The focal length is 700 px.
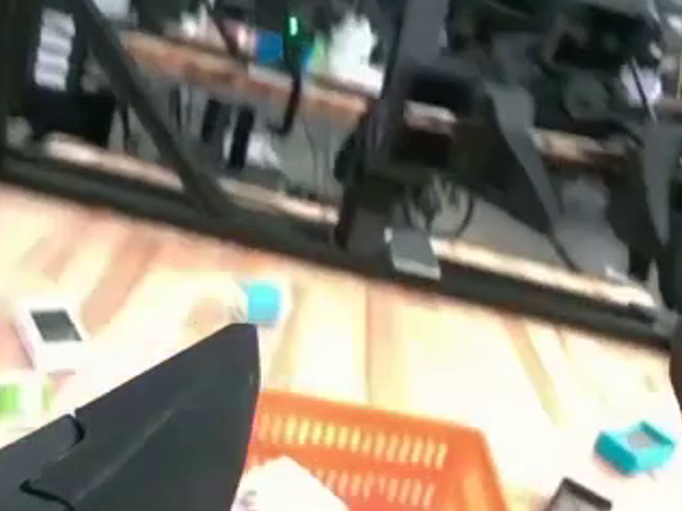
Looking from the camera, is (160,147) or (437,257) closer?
(160,147)

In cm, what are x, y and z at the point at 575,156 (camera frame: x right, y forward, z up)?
(12.0, 34.8, 5.1)

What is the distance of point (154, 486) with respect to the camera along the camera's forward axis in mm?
76

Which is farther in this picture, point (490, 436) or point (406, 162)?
point (490, 436)

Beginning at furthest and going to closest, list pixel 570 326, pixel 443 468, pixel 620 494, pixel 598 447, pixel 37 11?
pixel 570 326, pixel 37 11, pixel 598 447, pixel 620 494, pixel 443 468

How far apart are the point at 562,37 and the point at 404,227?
439 mm

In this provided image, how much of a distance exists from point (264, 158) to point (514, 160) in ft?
9.12

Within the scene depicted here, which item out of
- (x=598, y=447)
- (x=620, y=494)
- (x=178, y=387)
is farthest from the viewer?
(x=598, y=447)

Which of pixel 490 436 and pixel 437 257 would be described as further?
pixel 437 257

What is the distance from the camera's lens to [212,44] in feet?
5.92

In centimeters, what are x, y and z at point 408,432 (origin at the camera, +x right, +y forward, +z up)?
(3.8, 38.7, -9.7)

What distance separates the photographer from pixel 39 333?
452mm

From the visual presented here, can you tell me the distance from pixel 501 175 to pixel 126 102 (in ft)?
1.43

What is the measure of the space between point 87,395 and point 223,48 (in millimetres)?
1484

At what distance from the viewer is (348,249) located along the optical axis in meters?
0.70

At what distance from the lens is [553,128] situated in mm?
346

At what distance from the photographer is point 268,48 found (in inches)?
73.08

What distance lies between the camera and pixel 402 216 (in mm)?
786

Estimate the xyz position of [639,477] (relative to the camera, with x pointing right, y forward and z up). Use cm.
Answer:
(21.7, 49.3, -16.2)

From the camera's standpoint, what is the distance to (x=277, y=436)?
0.38 m

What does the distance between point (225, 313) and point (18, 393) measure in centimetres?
20.5

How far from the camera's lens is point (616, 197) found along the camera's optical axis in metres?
0.35

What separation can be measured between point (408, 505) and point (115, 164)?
0.51 m
